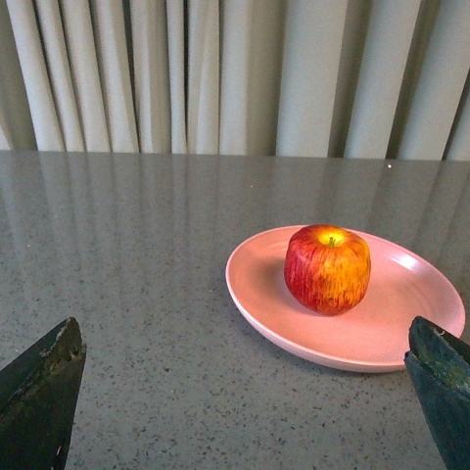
<question>how far forward must the claw go to be level with the apple
a. 9.2 cm b. 16.8 cm c. 5.0 cm</question>
<answer>b</answer>
<question>Looking at the image, does the apple sit to the right of the end effector?
a. Yes b. No</question>
<answer>a</answer>
